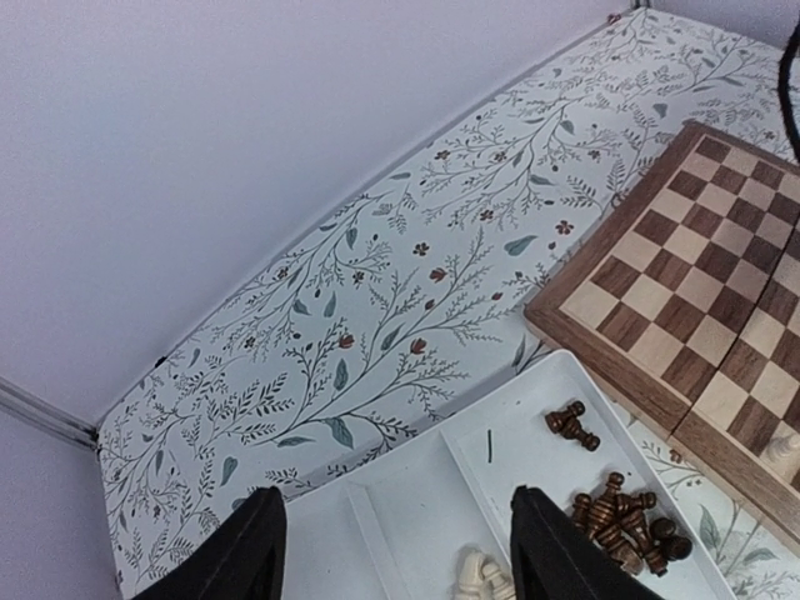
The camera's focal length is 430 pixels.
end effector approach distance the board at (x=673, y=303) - 17 cm.
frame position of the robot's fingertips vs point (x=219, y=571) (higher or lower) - Higher.
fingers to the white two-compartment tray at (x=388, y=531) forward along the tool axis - 12 cm.
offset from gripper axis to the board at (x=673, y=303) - 20 cm right, 3 cm down.
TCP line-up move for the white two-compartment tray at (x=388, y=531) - 1 cm left, 19 cm down.
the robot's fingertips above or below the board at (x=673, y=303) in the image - Below.
